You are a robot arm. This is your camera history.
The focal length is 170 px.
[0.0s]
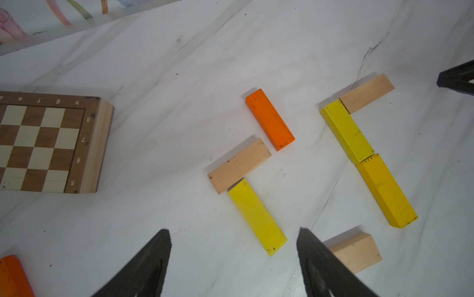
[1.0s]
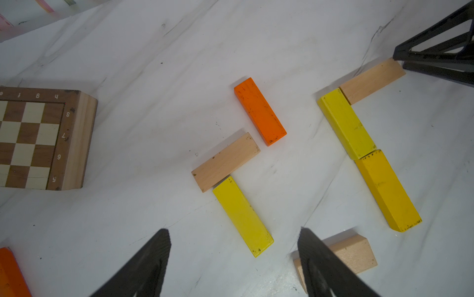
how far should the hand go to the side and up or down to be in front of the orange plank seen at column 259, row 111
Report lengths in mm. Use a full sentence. In the plane perpendicular to the gripper's axis, the tool must move to align with the orange plank seen at column 259, row 111 by 33 mm to the right and 25 mm up.
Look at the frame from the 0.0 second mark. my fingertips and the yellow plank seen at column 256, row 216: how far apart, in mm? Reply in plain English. Straight-line range from the fingertips to the yellow plank seen at column 256, row 216: 125 mm.
